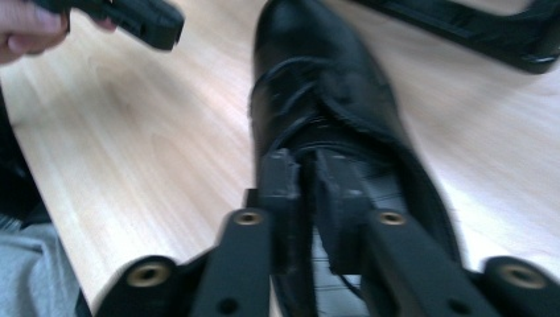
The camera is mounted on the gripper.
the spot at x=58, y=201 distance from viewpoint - 28.4 centimetres
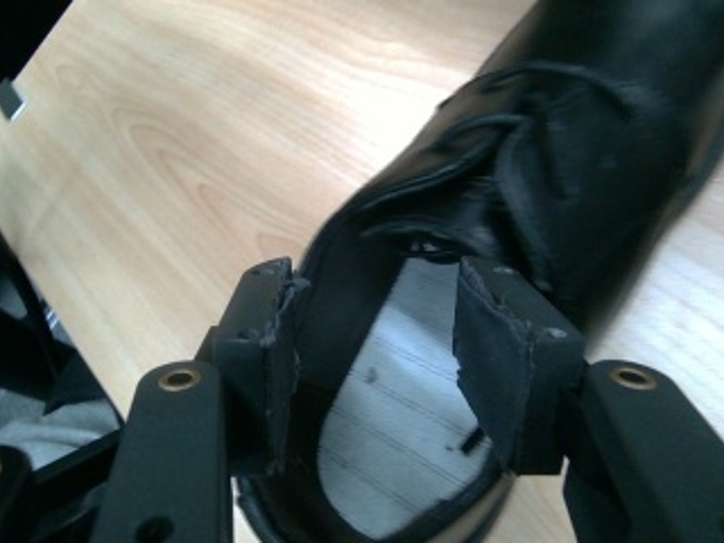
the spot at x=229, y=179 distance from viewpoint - 28.6 centimetres
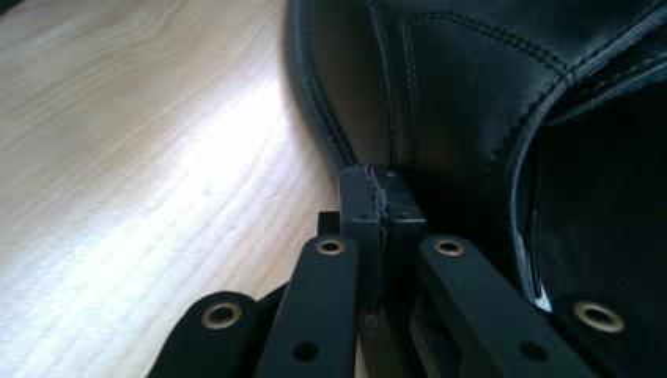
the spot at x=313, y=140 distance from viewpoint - 15.5 centimetres
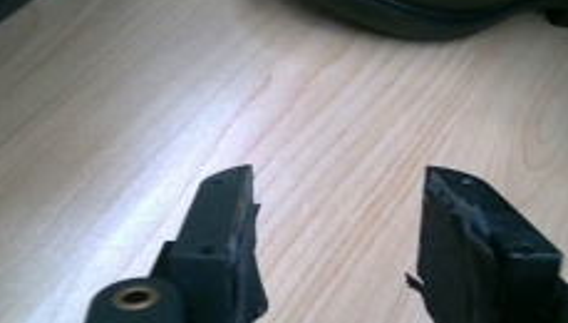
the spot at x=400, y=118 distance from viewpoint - 26.6 centimetres
